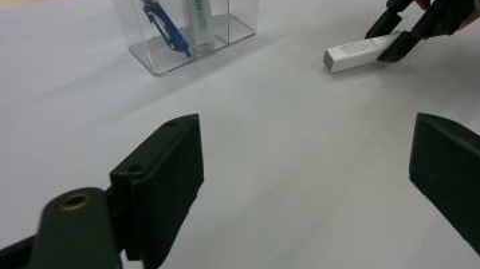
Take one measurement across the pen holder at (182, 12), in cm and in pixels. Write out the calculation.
Real span ≈ 13.1 cm
Endpoints: (117, 12), (256, 12)
Span in pixels = 256 − 117 = 139 px
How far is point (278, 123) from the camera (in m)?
0.25
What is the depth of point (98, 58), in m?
0.28
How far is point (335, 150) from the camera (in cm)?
23.8
